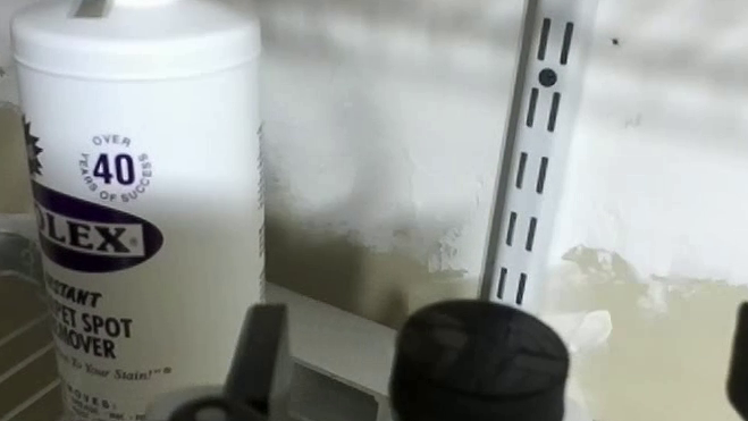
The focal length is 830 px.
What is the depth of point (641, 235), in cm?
40.8
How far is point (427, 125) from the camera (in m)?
0.433
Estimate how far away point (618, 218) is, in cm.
41.0
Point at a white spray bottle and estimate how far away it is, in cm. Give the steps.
Location: (150, 151)
Edges: (25, 126), (258, 122)
Apparent span = √((258 − 25)² + (126 − 122)²) = 233 px
True span ≈ 7.4 cm
Distance from the camera = focal length × true span ÷ apparent span = 830 × 7.4 ÷ 233 = 26.4 cm
